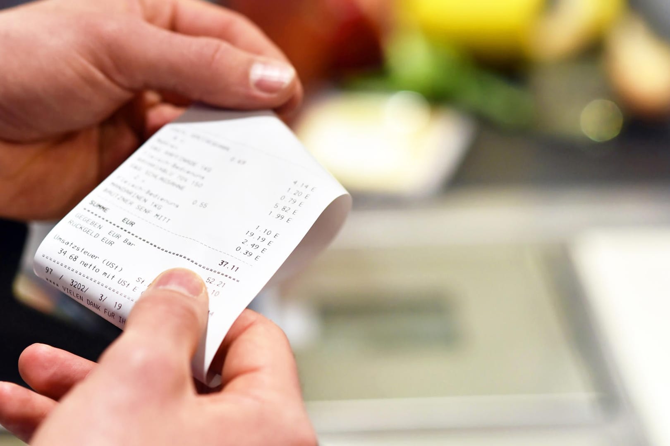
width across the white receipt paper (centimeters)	8.1
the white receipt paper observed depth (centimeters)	28.2
